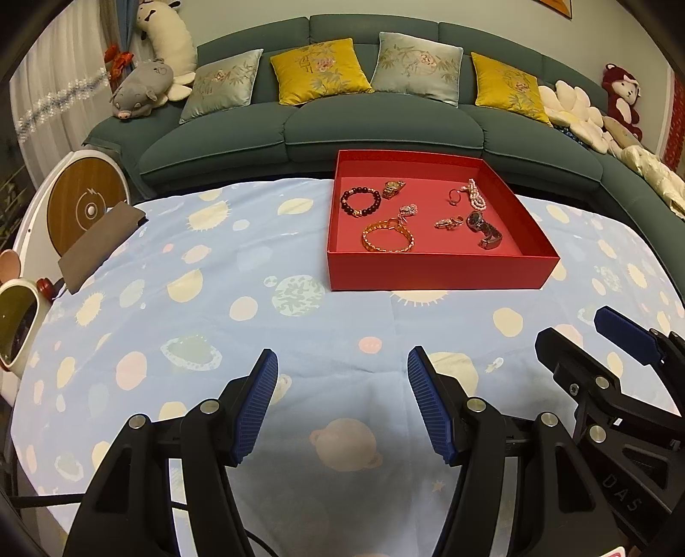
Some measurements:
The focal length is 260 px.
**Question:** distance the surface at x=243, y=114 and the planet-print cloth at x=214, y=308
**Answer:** I'd say 984 millimeters.

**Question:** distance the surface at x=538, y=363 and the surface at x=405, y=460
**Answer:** I'd say 149 millimeters.

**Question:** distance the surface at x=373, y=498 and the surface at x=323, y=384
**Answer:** I'd say 96 millimeters.

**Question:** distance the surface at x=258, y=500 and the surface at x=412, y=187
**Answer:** I'd say 423 millimeters.

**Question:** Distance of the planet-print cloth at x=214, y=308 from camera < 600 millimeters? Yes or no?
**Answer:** Yes.

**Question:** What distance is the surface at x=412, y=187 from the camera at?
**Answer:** About 379 millimeters.

